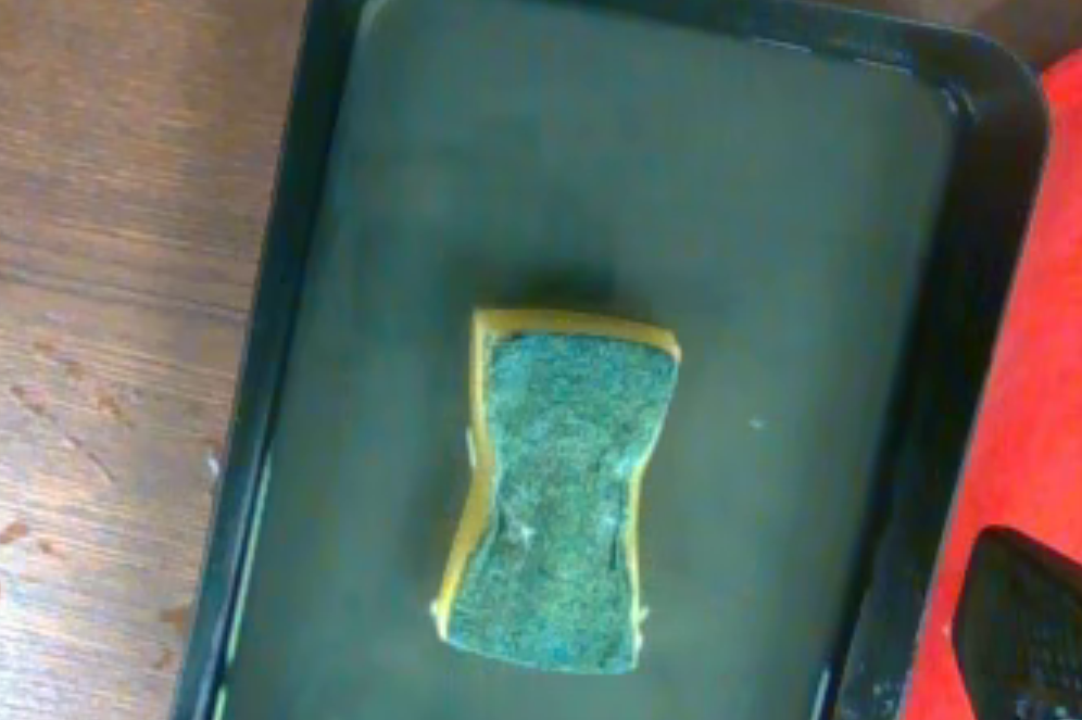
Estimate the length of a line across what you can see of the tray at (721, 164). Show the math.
True span ≈ 19.3 cm
Edge pixels: (246, 351), (950, 488)
Span in the image = sqrt((950 - 246)^2 + (488 - 351)^2) = 717 px
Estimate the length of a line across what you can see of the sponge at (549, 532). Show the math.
True span ≈ 9.7 cm
Edge pixels: (532, 665), (579, 316)
Span in the image = sqrt((579 - 532)^2 + (665 - 316)^2) = 352 px
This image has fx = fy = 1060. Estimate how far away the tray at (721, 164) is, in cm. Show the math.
Distance = focal length * true span / span in the image = 1060 * 19.3 / 717 = 28.5 cm
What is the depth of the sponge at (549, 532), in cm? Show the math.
Distance = focal length * true span / span in the image = 1060 * 9.7 / 352 = 29.2 cm
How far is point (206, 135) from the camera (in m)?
0.314
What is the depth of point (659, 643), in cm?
31.2
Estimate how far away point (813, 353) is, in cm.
30.6
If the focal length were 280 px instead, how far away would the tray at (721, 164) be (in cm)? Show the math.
Distance = focal length * true span / span in the image = 280 * 19.3 / 717 = 7.5 cm
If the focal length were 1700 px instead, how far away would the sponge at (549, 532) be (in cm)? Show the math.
Distance = focal length * true span / span in the image = 1700 * 9.7 / 352 = 46.8 cm
